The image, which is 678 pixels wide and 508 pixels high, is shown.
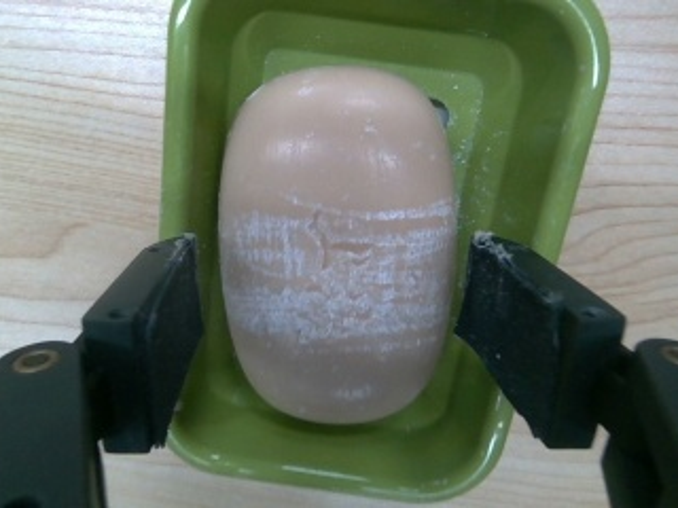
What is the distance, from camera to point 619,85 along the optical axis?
133 millimetres

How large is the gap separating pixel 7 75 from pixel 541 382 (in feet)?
0.51

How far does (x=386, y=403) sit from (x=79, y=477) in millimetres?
58

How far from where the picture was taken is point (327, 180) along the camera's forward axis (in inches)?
3.01

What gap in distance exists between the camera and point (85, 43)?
0.12 m

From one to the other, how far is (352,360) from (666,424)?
4.6 cm

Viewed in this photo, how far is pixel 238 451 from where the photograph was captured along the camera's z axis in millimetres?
119

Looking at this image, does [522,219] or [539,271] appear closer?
[539,271]

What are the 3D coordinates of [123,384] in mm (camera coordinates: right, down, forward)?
(-31, 19, 65)

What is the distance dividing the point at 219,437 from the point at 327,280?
6.6cm

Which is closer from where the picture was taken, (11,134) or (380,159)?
(380,159)

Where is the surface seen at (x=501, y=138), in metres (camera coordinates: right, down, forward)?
(0.041, -0.029, 0.120)

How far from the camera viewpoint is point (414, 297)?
8.3 cm

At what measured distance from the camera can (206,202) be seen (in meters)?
0.11

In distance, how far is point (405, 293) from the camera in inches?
3.26

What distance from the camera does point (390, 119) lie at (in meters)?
0.08
